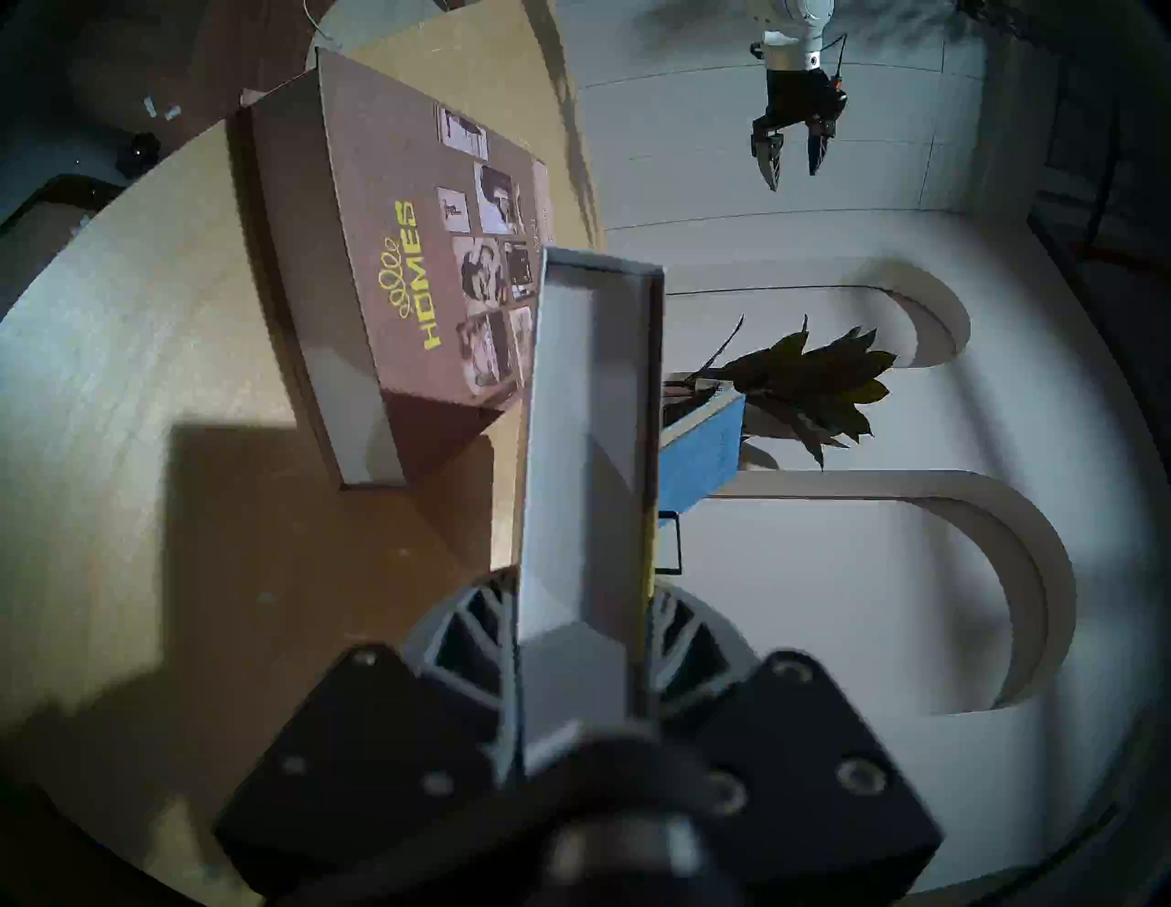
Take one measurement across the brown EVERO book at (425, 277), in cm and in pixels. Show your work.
Real span: about 17.1 cm
Edge pixels: (378, 73), (464, 446)
Span in pixels = sqrt((464 - 378)^2 + (446 - 73)^2) = 383 px
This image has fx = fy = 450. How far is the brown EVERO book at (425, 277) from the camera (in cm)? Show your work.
Distance = focal length * real span / span in pixels = 450 * 17.1 / 383 = 20.1 cm
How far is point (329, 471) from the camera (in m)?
0.191
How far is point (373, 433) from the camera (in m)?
0.180
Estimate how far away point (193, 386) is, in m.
0.130
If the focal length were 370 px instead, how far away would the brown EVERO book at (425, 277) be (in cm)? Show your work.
Distance = focal length * real span / span in pixels = 370 * 17.1 / 383 = 16.5 cm
